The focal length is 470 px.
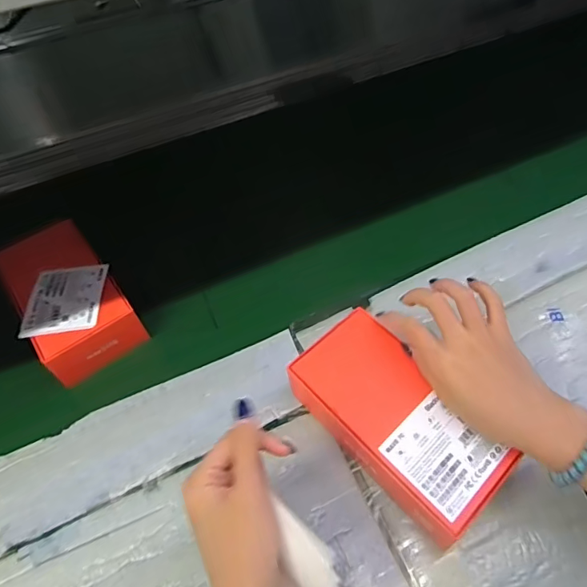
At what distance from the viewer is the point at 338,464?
423 millimetres

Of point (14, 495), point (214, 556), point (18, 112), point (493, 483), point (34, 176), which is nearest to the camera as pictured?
point (214, 556)

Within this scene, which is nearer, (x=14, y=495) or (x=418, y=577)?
(x=418, y=577)

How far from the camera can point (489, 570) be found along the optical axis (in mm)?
364

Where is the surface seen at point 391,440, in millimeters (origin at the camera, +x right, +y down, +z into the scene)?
(76, 114, 370)

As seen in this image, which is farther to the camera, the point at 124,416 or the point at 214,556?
the point at 124,416

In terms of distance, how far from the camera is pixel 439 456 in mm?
358

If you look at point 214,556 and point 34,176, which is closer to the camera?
point 214,556

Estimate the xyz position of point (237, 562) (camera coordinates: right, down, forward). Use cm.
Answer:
(-3.2, 15.9, 29.4)

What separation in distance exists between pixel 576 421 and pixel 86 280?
1.543ft

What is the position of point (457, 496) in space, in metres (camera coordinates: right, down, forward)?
(0.119, 0.146, 0.343)

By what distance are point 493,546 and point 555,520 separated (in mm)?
55

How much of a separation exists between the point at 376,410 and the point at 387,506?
76 millimetres

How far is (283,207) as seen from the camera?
0.92 metres

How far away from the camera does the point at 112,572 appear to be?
1.282ft

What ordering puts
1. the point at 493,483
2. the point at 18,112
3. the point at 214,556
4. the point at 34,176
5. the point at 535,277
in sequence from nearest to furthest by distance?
the point at 214,556
the point at 493,483
the point at 535,277
the point at 34,176
the point at 18,112

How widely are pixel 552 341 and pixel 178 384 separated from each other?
0.38m

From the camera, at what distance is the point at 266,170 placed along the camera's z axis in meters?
0.89

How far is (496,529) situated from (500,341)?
0.15 metres

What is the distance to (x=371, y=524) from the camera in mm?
392

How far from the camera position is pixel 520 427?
32.9 centimetres

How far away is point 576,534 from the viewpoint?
367 millimetres

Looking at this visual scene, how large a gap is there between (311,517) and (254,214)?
2.033ft
